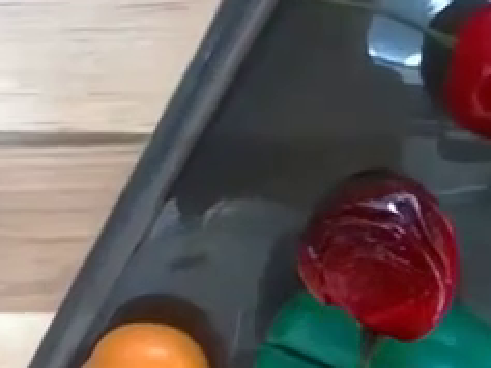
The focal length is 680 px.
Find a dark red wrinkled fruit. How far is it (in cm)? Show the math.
Pixel: (380, 253)
Edges: (318, 211), (454, 293)
Apparent size = sqrt((454 - 318)^2 + (293 - 211)^2) = 159 px
True size: about 2.7 cm
Depth = focal length * true size / apparent size = 680 * 2.7 / 159 = 11.5 cm
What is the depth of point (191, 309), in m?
0.163
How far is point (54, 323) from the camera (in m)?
0.164
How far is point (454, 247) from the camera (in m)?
0.113
